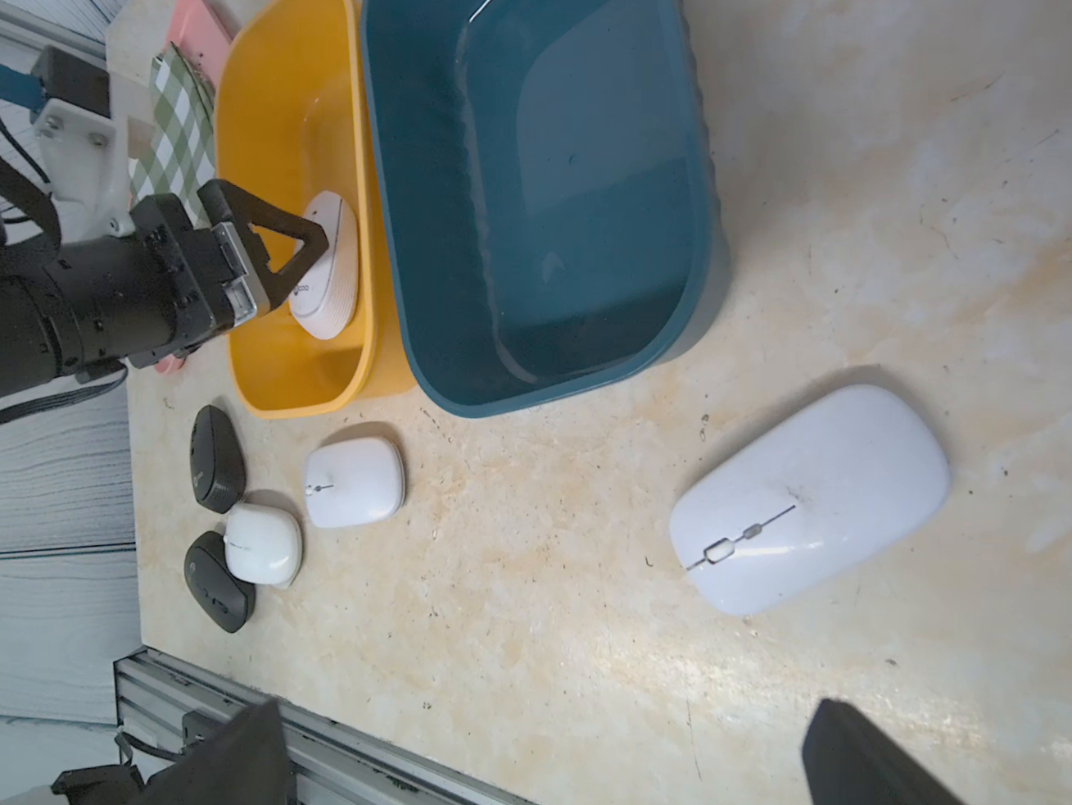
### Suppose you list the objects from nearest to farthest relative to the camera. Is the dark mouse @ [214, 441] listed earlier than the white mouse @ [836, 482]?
no

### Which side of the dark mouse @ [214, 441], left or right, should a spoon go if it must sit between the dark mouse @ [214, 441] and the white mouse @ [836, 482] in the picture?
right

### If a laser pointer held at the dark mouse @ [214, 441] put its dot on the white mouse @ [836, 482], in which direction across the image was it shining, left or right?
right

